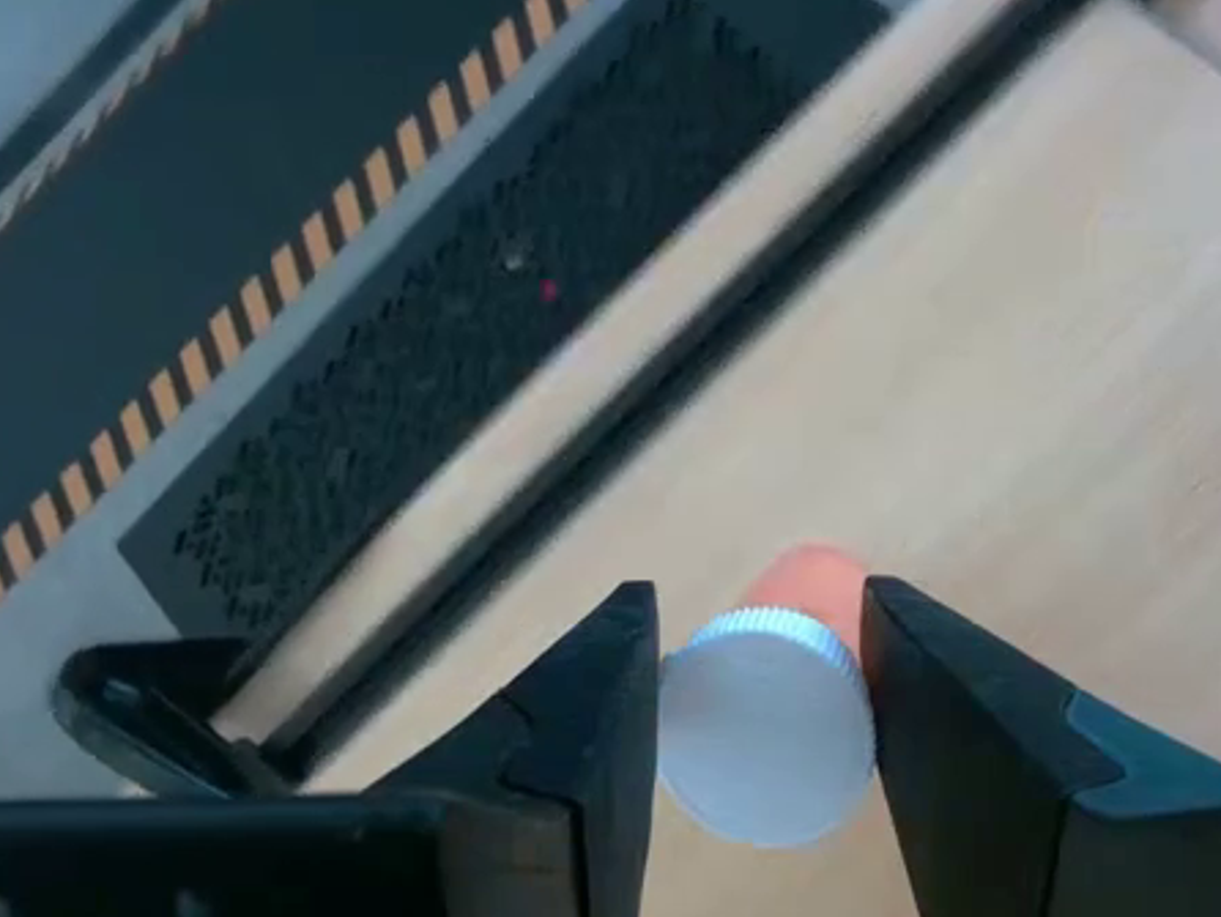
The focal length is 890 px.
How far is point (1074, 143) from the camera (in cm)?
18.0
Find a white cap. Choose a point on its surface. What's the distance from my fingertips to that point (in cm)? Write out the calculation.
Where the fingertips would meet: pixel (756, 623), depth ≈ 11.0 cm
White cap: pixel (765, 710), depth ≈ 10.2 cm
Forward = object depth - fingertip depth = 10.2 - 11.0 = -0.8 cm
Right of the fingertips ≈ 0.0 cm
Down from the fingertips ≈ 0.9 cm
Straight-line distance = √(forward² + right² + down²) = √((-0.8)² + 0.0² + 0.9²) = 1.2 cm
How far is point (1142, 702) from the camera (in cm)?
16.2
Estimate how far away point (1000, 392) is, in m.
0.176
